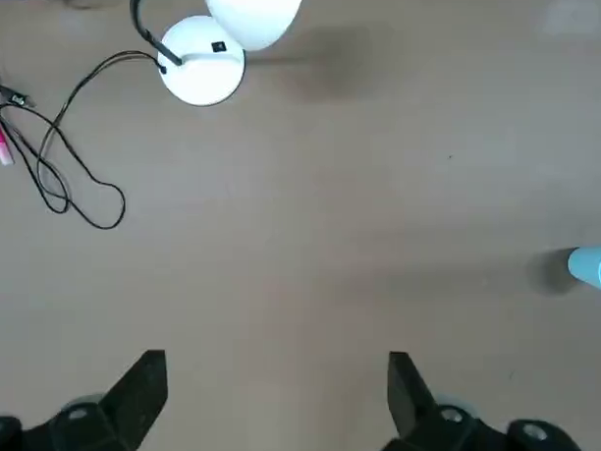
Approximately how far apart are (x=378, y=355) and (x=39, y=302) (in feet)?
1.954

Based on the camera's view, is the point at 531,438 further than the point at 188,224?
No

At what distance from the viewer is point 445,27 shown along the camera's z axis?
62.1 cm

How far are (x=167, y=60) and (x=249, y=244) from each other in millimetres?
321

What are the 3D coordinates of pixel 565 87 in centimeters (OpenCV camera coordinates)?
(43.6, -22.7, 62.8)

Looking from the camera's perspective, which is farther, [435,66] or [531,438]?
[435,66]

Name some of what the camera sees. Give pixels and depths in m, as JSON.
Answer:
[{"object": "blue cup", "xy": [594, 268], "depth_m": 0.575}]

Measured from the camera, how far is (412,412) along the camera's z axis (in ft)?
0.347

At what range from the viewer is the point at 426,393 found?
4.25 inches

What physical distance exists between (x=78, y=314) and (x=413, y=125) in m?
0.658

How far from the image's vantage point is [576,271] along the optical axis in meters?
0.627

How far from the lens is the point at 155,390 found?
0.428ft

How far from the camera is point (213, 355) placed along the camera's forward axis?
2.159ft

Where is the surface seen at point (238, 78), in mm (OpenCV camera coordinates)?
(-100, -237, 616)

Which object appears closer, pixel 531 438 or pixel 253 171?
pixel 531 438

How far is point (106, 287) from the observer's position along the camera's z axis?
65.0 cm

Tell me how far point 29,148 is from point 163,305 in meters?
0.342

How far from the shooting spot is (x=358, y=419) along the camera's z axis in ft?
2.186
